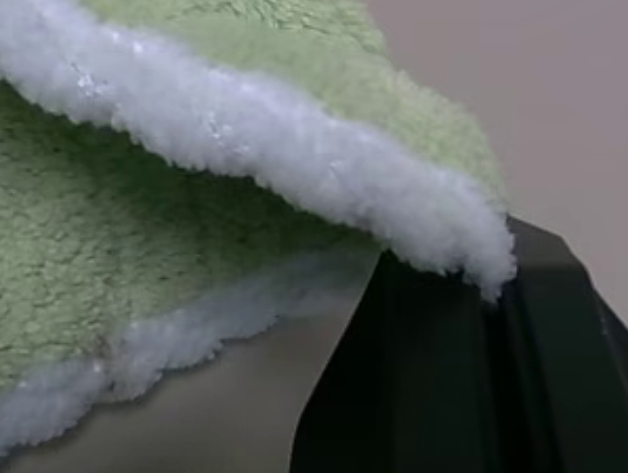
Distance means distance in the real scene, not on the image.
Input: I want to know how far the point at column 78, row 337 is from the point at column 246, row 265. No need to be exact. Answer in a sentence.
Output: They're about 19 mm apart.
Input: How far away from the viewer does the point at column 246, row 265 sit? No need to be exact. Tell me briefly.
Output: Roughly 93 mm.
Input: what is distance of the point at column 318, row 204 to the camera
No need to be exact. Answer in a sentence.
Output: The depth is 77 mm.
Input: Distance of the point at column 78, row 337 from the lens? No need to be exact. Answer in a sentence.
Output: The camera is 84 mm from the point at column 78, row 337.
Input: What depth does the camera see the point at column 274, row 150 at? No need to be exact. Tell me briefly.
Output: Estimated at 76 mm.
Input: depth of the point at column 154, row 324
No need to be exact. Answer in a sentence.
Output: It's 88 mm away.
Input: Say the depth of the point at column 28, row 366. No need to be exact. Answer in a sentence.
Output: It's 81 mm away.
